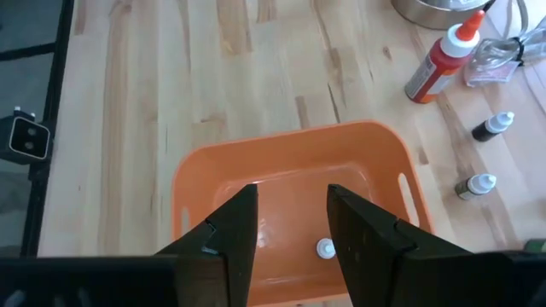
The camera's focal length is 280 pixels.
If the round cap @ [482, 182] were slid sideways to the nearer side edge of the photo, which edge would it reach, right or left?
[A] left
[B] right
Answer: B
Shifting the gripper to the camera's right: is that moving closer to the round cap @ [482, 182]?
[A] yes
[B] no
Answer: A
